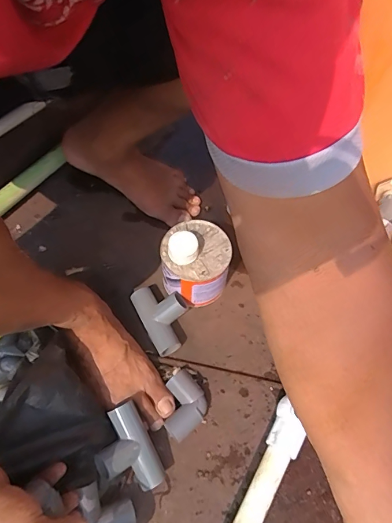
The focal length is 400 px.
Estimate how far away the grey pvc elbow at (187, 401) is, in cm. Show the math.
Opposite edges: (182, 369), (180, 442)
Real size ≈ 9.7 cm
Apparent size = √((182 - 180)² + (442 - 369)²) = 73 px
Distance from the camera = focal length × real size / apparent size = 400 × 9.7 / 73 = 53.2 cm
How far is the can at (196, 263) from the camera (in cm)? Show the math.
Opposite edges: (196, 219), (196, 307)
Real size ≈ 13.1 cm
Apparent size = 307 - 219 = 88 px
Distance from the camera = focal length × real size / apparent size = 400 × 13.1 / 88 = 59.5 cm
